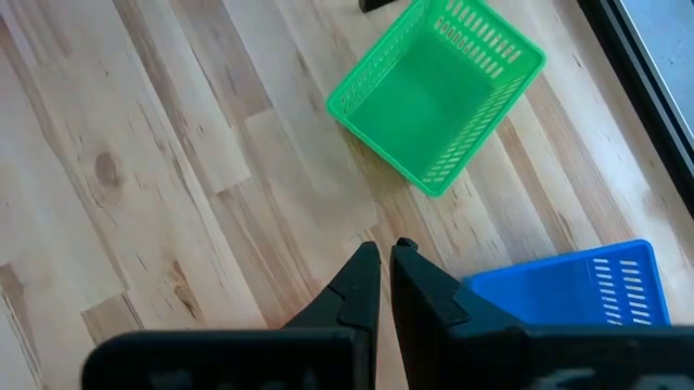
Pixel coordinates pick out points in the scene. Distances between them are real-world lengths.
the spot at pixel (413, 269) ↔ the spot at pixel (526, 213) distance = 11.4 inches.
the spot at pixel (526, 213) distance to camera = 13.1 inches.
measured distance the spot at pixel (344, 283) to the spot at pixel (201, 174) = 10.6 inches.
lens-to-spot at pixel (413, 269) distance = 3.3 inches.
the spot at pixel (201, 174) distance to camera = 12.1 inches.
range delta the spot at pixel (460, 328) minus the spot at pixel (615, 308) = -10.1 inches.
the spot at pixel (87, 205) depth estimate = 11.7 inches.
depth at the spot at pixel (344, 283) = 3.0 inches.
